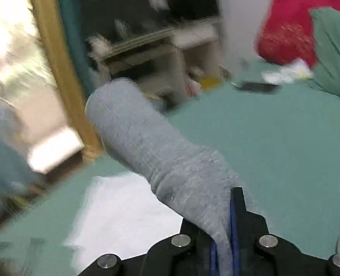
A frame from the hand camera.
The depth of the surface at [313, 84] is 31 in.
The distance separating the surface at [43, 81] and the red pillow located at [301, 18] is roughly 77 in.
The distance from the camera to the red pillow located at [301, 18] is 33 in.
